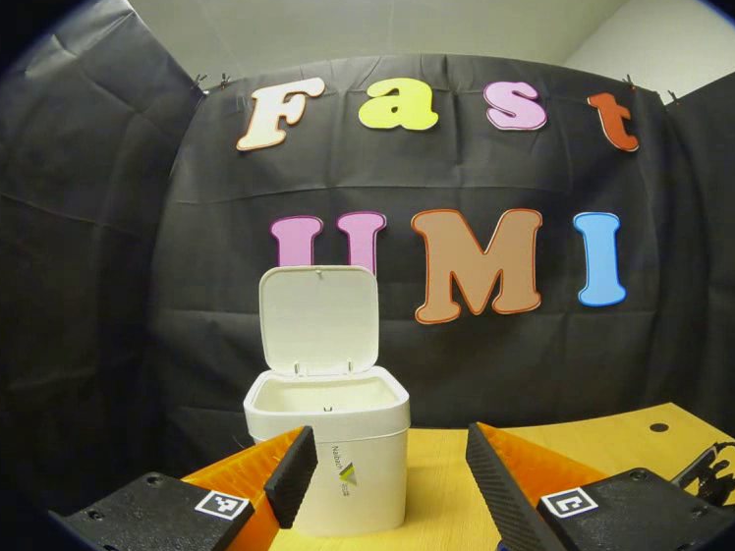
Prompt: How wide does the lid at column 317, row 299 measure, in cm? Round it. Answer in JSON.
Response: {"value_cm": 19}

